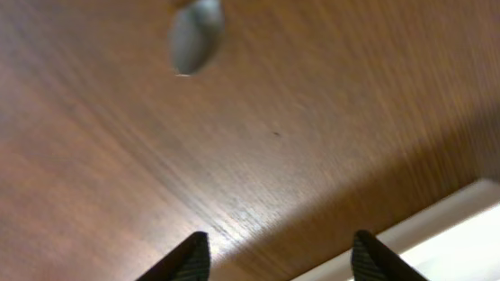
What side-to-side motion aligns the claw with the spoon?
left by 2.0 inches

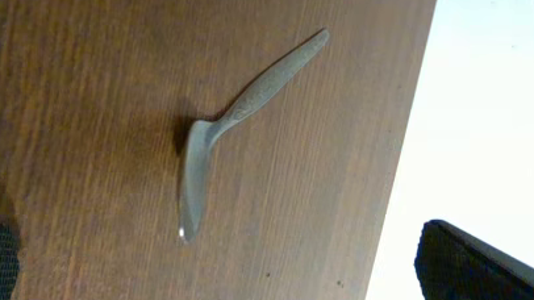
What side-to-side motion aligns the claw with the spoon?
left by 0.1 inches

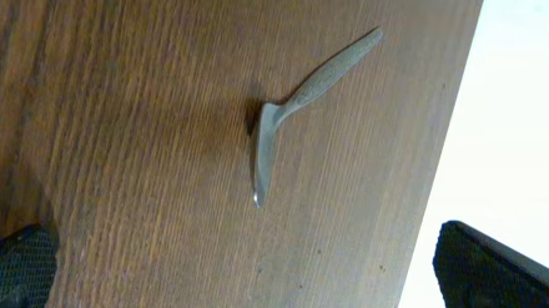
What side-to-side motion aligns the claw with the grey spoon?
right by 1.4 inches

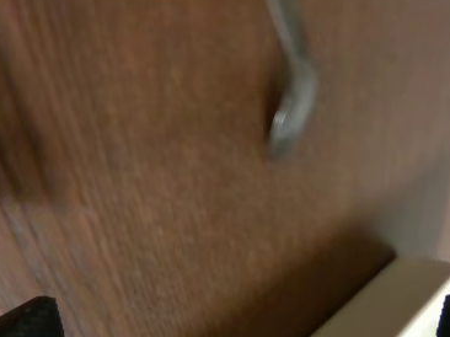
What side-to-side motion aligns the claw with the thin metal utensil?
right by 0.7 inches

